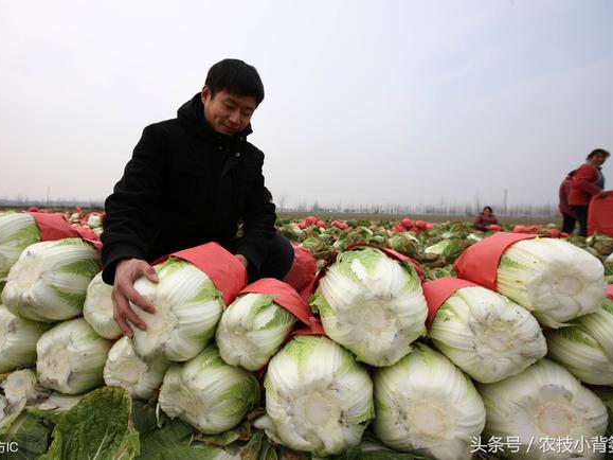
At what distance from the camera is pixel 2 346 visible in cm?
257

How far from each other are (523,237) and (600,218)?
807 cm

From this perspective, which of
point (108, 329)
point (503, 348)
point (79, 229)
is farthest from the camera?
point (79, 229)

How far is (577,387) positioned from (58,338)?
320 cm

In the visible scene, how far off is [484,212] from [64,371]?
1498cm

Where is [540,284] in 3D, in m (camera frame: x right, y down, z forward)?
(1.25, 0.29, 1.95)

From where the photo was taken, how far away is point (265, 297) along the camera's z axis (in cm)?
214

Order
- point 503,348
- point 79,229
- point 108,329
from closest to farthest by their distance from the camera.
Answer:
point 503,348 → point 108,329 → point 79,229

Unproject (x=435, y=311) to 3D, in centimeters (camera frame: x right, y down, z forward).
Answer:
(73, 46, 206)

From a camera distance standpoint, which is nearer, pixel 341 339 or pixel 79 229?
pixel 341 339

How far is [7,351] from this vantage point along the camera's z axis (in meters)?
2.53

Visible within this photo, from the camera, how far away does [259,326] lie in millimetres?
2003

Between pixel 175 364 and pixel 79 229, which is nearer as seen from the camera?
pixel 175 364

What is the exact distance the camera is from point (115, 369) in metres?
2.30

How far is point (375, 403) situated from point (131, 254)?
5.53 ft

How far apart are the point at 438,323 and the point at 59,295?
2.50 m

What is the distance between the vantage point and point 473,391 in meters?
1.91

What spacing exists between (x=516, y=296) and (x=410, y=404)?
837 mm

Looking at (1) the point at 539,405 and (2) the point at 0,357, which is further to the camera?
(2) the point at 0,357

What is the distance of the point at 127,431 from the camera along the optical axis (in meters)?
1.87

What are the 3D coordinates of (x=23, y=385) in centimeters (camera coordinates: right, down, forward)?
(-193, 106, 240)

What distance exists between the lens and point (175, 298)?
199cm

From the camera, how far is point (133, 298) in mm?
1983
